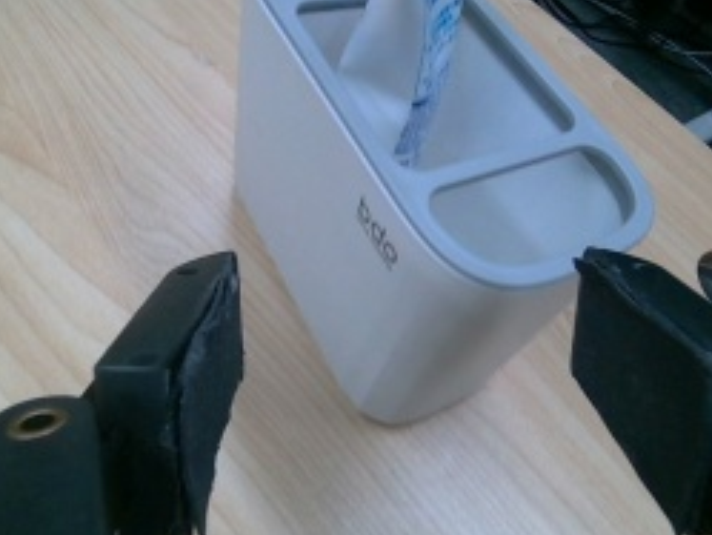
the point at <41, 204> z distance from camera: 25.9cm
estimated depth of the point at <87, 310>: 23.9cm
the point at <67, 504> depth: 5.4cm
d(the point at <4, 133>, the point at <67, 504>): 27.0cm
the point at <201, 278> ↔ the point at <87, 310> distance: 17.1cm
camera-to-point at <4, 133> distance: 27.4cm
